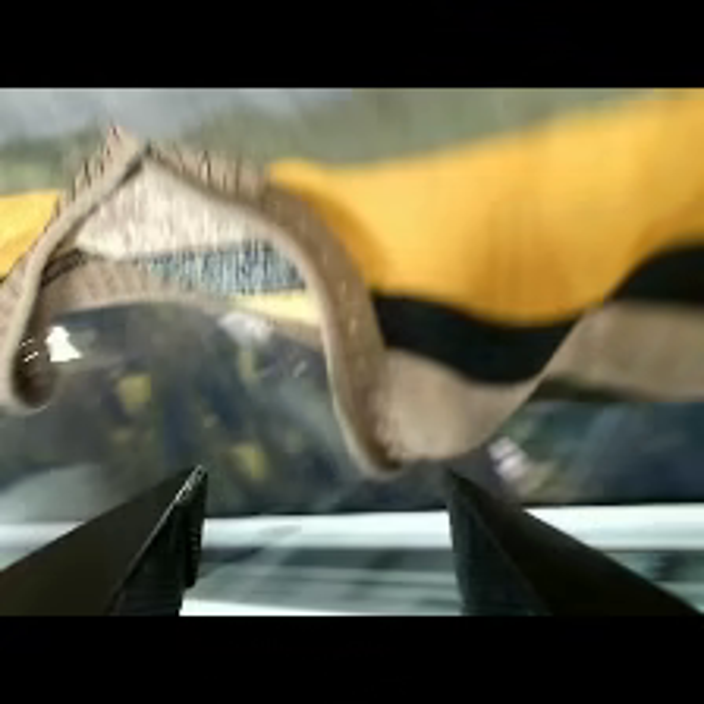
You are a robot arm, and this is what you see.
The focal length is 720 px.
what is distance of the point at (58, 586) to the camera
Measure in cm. It's 10.4 centimetres away.
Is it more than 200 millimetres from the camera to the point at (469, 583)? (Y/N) N
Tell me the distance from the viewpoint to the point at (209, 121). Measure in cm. Roughly 19.8 centimetres from the viewpoint.
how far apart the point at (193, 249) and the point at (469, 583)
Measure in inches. Estimated: 5.2 inches.
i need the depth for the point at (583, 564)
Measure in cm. That's 11.4 centimetres.
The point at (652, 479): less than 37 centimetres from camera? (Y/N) Y
